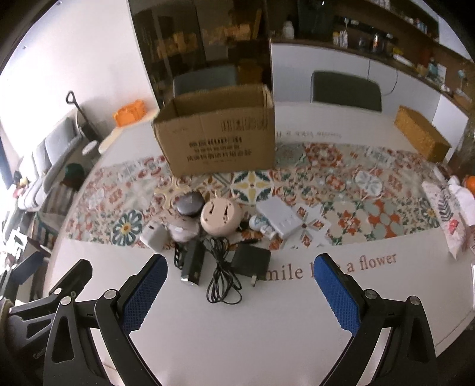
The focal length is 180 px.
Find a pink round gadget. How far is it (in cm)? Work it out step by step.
Position in the image: (220, 218)
Opposite edges: (212, 236), (228, 198)
Apparent size = √((228 - 212)² + (236 - 198)²) = 41 px
Physical size ≈ 6.8 cm
Depth = focal length × physical size / apparent size = 180 × 6.8 / 41 = 29.9 cm
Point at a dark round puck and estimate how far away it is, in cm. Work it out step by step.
Position in the image: (189, 202)
Opposite edges: (178, 211), (204, 199)
Apparent size = √((204 - 178)² + (211 - 199)²) = 29 px
Physical size ≈ 5.4 cm
Depth = focal length × physical size / apparent size = 180 × 5.4 / 29 = 33.5 cm
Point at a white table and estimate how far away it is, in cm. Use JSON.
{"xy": [252, 320], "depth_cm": 22.1}
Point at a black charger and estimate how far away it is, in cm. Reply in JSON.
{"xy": [251, 261], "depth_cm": 25.3}
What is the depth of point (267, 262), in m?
0.250
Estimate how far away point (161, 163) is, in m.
0.458
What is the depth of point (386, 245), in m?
0.252
